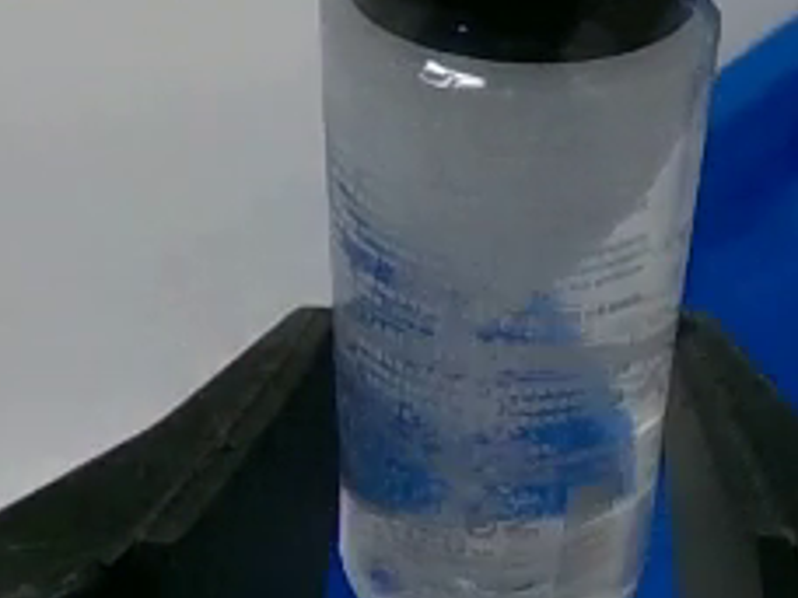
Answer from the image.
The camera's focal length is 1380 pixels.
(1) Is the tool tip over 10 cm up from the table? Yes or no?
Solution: yes
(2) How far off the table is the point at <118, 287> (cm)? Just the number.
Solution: 0.0
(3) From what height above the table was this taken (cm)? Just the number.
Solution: 38.4
